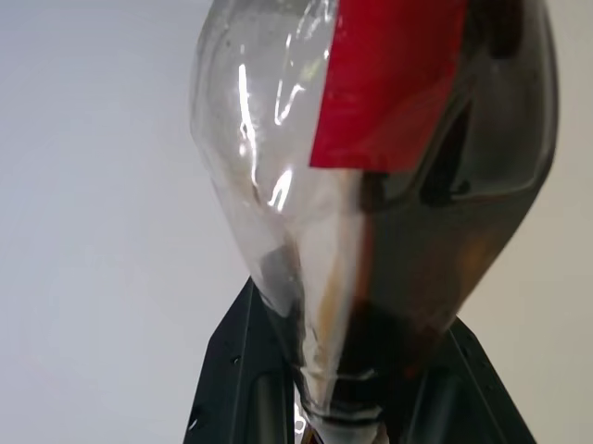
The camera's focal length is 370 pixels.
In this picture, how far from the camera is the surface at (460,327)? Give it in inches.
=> 3.1 inches.
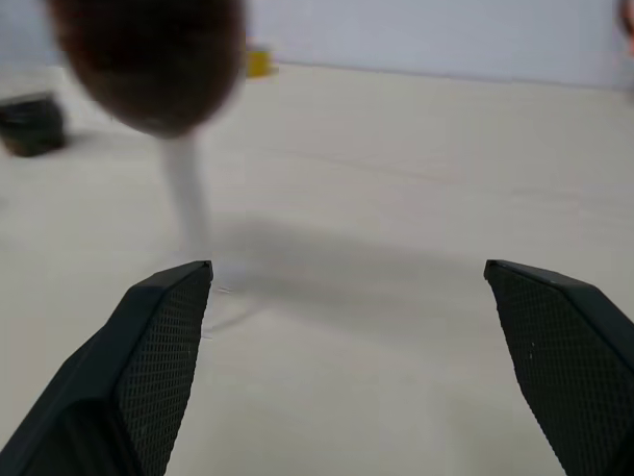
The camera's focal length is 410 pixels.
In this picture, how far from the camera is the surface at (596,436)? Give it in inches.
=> 2.6 inches.
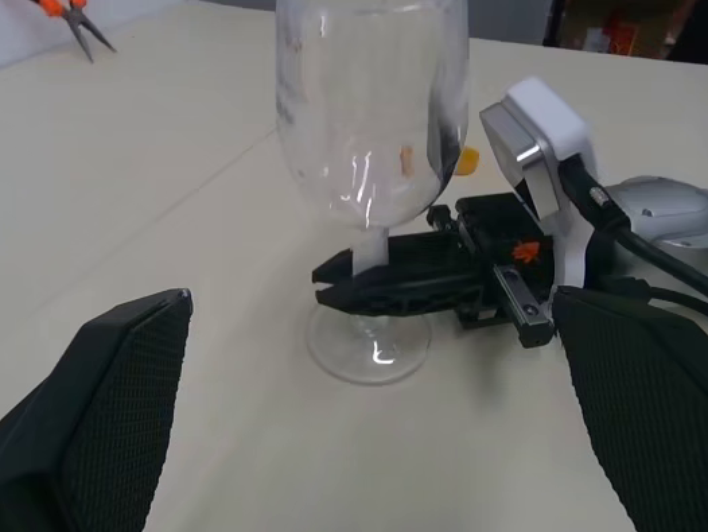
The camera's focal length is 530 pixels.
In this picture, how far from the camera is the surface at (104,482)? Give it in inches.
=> 2.5 inches.
